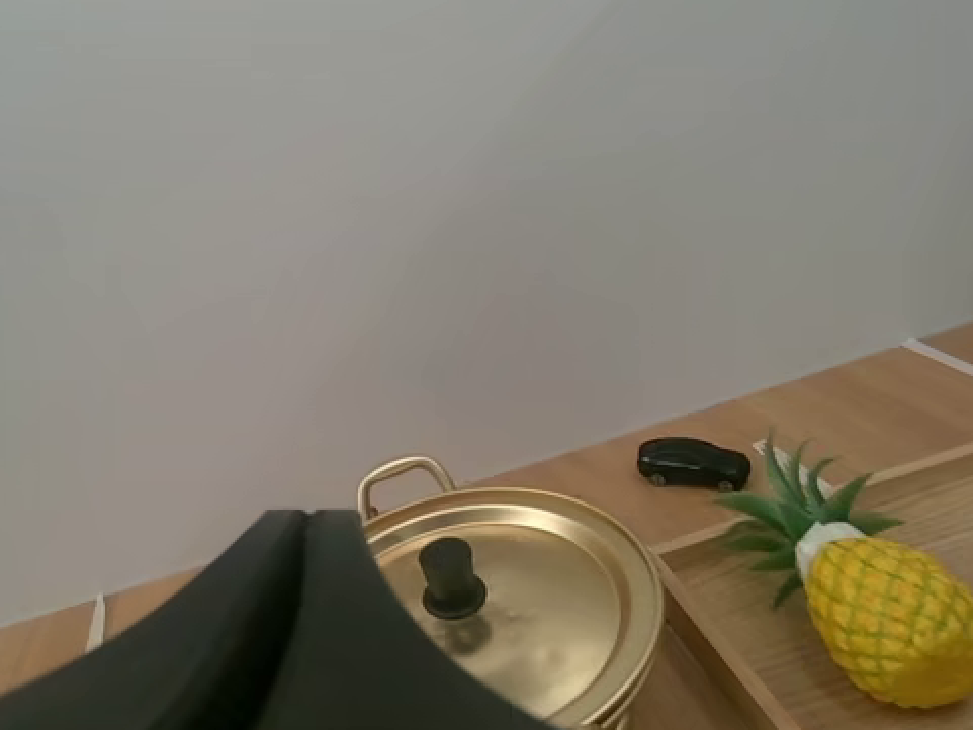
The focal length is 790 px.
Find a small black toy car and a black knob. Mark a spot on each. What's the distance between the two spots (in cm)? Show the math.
Small black toy car: at (666, 460), depth: about 49.7 cm
Black knob: at (454, 591), depth: about 32.9 cm
Difference across the image: about 15.0 cm
Depth difference = 49.7 - 32.9 = 16.8 cm
Total distance = sqrt(difference across the image^2 + depth difference^2) = sqrt(15.0^2 + 16.8^2) = 22.5 cm
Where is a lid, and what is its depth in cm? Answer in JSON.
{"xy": [531, 585], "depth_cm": 34.2}
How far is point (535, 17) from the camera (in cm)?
45.8
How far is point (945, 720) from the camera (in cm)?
30.8
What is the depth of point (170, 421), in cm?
50.6
